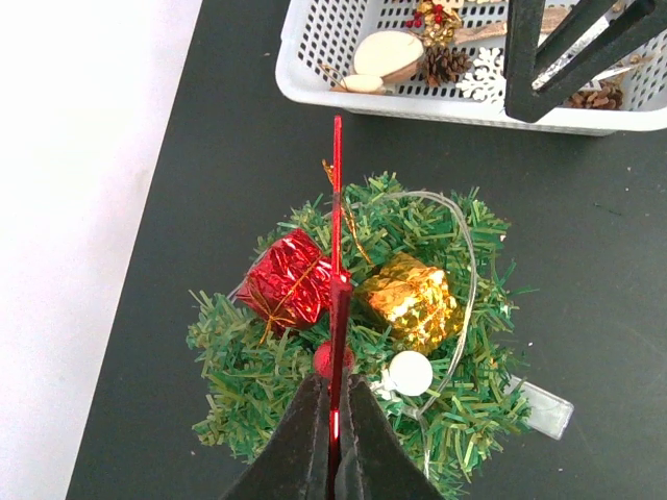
Point (263, 354) appears at a camera distance of 17cm.
Point (599, 59) and point (524, 244) are 25cm apart.
Seen from the camera, point (567, 406) lies at a depth of 35cm.
The camera sees point (599, 59) at a depth of 16cm.
distance from point (299, 288) to point (567, 406) is roughly 31cm
Point (524, 244) is at a depth of 39cm.
